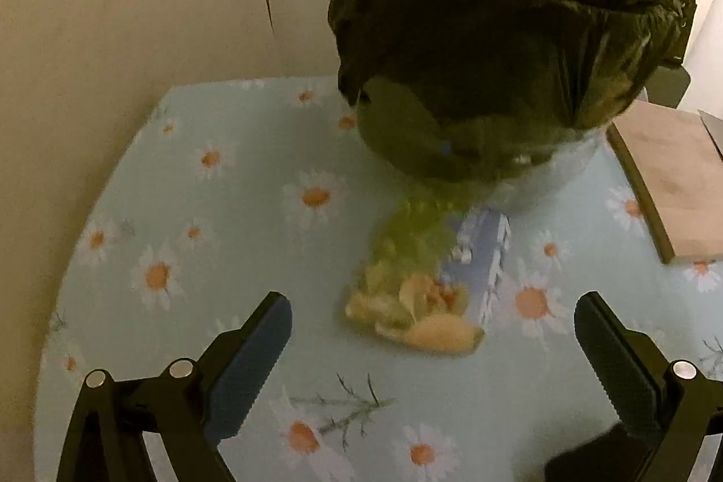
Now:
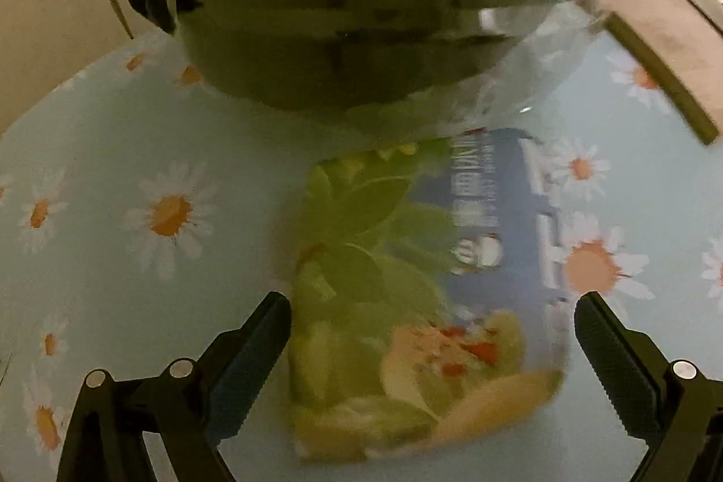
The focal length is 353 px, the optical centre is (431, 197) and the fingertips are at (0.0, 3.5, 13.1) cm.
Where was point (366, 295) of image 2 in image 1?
[408, 255]
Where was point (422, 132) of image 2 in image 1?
[461, 199]
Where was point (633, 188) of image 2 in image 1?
[582, 272]
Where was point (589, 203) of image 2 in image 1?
[547, 270]
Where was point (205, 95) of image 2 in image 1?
[353, 140]
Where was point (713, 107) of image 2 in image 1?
[680, 236]
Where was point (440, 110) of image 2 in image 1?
[474, 192]
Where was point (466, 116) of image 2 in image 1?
[487, 199]
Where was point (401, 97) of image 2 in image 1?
[457, 181]
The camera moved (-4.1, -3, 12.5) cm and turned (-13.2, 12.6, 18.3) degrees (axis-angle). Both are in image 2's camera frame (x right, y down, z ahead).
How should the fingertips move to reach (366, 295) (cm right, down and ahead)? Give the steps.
In image 1: (408, 255)
Lens distortion: small
Corrected for the turn = (408, 255) rotated by (13.2, -12.6, -18.3) degrees = (337, 192)
Shift in y = 192 - 295 = -103 px
Pixels from centre = 192 - 197 = -5 px
Depth = (focal length × move down - pixels from centre × move ahead) / shift = (353 × (-3) - (-5) × 12.5) / (-103) = (-1059 - (-62.5)) / (-103) = -996.5 / (-103) = 9.7 cm
Right of the camera ≈ -1.9 cm
Down from the camera ≈ 2.8 cm
Offset = (right, down, depth) - fingertips = (-1.9, 2.8, 9.7) - (0.0, 3.5, 13.1) = (-1.9, -0.7, -3.4) cm
Between the fingers? maybe
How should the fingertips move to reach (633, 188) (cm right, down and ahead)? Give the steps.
In image 1: (582, 272)
Lens distortion: noticeable, but triangulation still works here
Corrected for the turn = (582, 272) rotated by (13.2, -12.6, -18.3) degrees = (499, 153)
Shift in x = 499 - 633 = -134 px
Pixels from centre = 499 - 431 = 68 px
Depth = (focal length × move right - pixels from centre × move ahead) / shift = (353 × (-4.1) - 68 × 12.5) / (-134) = (-1447.3 - 850) / (-134) = -2297.3 / (-134) = 17.1 cm
Right of the camera ≈ 11.0 cm
Down from the camera ≈ -0.5 cm
Offset = (right, down, depth) - fingertips = (11.0, -0.5, 17.1) - (0.0, 3.5, 13.1) = (11.0, -4.0, 4.0) cm
Between the fingers? no
